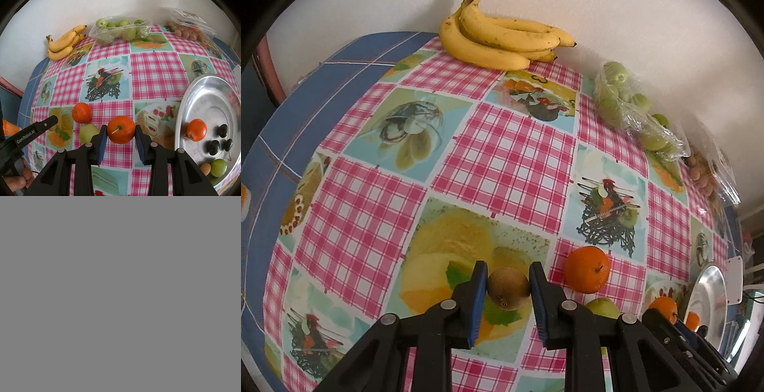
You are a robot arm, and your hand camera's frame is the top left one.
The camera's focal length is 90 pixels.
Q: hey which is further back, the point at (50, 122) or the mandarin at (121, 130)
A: The point at (50, 122), it's more distant.
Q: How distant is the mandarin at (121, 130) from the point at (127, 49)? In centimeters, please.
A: Approximately 20.1 centimeters.
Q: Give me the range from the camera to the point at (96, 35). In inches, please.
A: Somewhere near 7.5 inches.
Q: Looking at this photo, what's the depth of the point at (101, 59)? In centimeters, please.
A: The depth is 22.0 centimeters.
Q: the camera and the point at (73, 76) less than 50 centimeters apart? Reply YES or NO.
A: YES
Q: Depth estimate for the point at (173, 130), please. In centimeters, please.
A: Looks like 13.1 centimeters.
